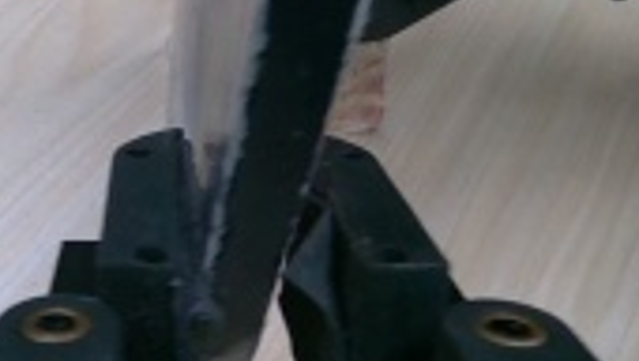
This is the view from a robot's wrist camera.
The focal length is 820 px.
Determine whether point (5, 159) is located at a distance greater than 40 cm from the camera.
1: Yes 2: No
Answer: 2
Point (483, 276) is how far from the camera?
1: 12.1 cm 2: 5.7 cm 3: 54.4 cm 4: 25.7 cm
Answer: 4
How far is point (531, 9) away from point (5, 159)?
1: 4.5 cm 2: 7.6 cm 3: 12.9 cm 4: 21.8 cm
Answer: 4
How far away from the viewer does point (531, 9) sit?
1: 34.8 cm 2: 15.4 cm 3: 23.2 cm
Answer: 1
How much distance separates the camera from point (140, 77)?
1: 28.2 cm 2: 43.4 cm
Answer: 1
